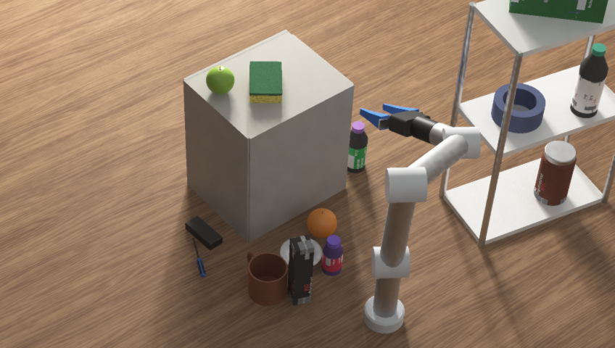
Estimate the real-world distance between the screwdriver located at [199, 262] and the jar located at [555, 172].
Looks like 2.8 ft.

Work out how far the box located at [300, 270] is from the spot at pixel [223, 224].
Roughly 1.0 ft in a straight line.

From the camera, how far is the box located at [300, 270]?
About 9.1 ft from the camera.

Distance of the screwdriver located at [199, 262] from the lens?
Looks like 9.6 ft.

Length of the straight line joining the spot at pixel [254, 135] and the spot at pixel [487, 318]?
Around 2.2 ft, point to point.

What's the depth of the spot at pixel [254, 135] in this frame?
Somewhere near 9.1 ft.

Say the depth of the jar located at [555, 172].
9.9 ft from the camera.

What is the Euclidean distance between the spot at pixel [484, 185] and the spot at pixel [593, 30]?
About 1.9 ft.

